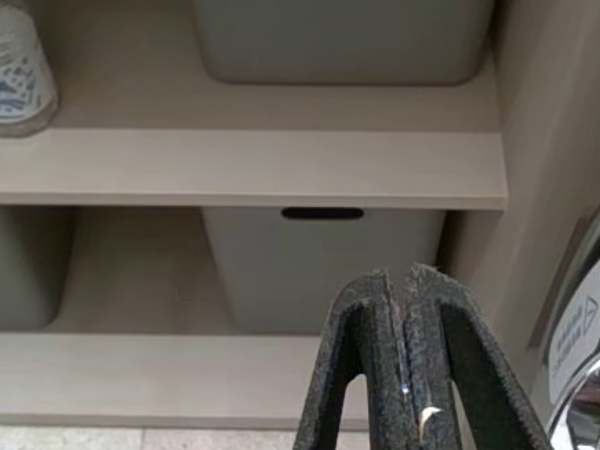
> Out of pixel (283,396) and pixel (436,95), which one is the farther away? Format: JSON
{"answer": "pixel (283,396)"}
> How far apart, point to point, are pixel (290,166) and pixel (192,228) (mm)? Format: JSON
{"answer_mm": 490}
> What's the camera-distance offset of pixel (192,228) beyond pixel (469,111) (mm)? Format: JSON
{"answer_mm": 444}
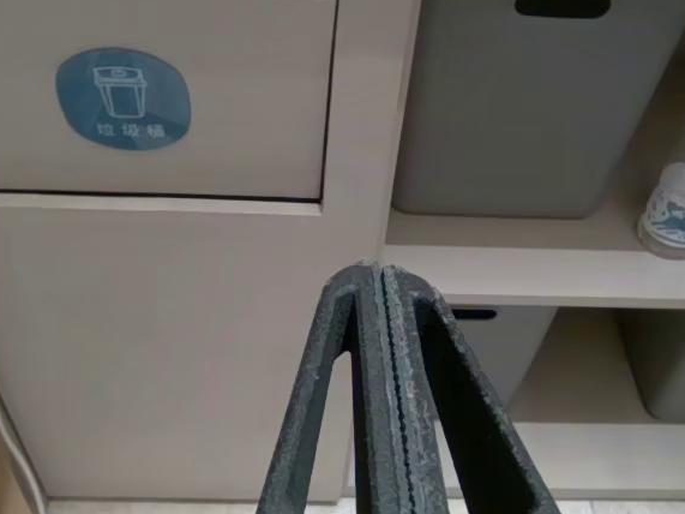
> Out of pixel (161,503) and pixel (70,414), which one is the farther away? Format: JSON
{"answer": "pixel (161,503)"}
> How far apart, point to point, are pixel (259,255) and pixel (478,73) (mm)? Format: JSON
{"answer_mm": 259}
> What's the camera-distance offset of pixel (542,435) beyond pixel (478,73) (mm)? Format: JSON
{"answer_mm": 447}
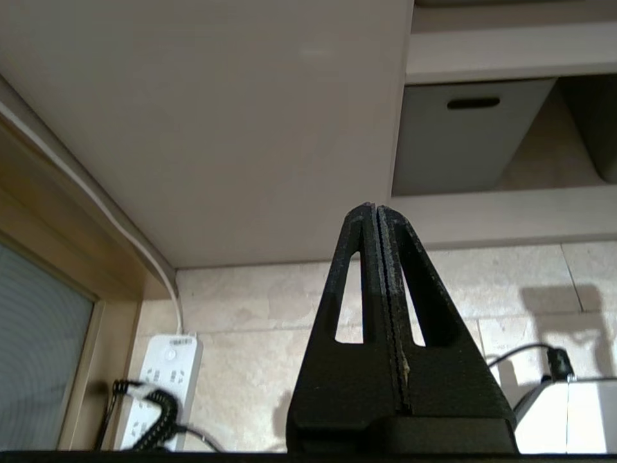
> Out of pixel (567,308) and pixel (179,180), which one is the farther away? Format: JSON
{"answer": "pixel (567,308)"}
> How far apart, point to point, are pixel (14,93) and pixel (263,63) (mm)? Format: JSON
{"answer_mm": 269}
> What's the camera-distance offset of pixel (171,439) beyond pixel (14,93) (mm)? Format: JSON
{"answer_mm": 239}
